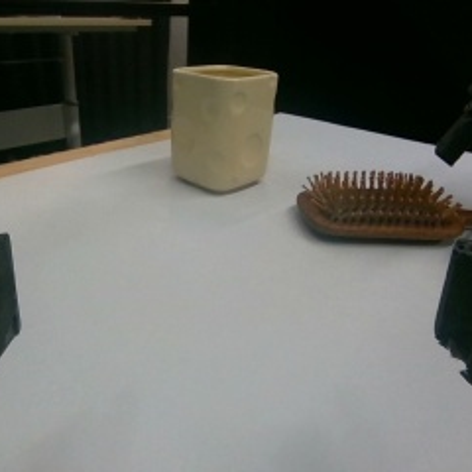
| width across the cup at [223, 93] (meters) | 0.096 |
